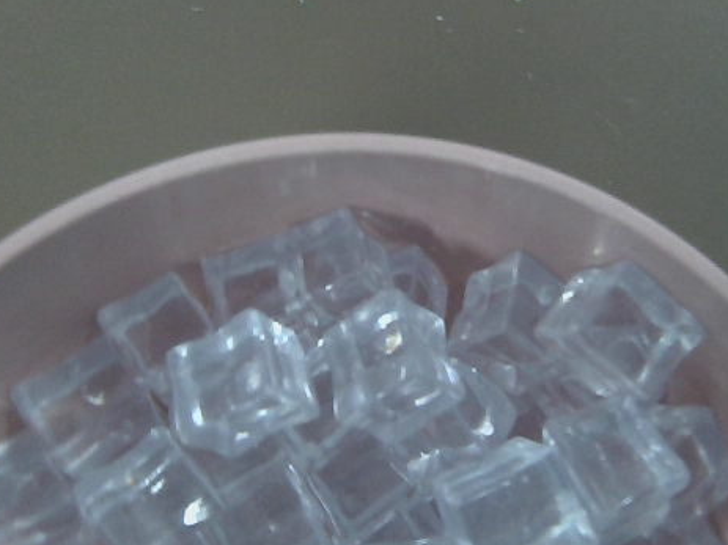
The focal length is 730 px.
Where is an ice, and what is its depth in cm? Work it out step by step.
Position in the image: (238, 380)
Edge pixels: (173, 416), (302, 353)
Size in pixels = sqrt((302 - 173)^2 + (416 - 353)^2) = 144 px
Actual size: about 3.2 cm
Depth = focal length * actual size / size in pixels = 730 * 3.2 / 144 = 16.2 cm
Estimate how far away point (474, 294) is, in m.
0.188
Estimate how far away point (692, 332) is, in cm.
18.9
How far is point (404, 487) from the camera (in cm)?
16.0
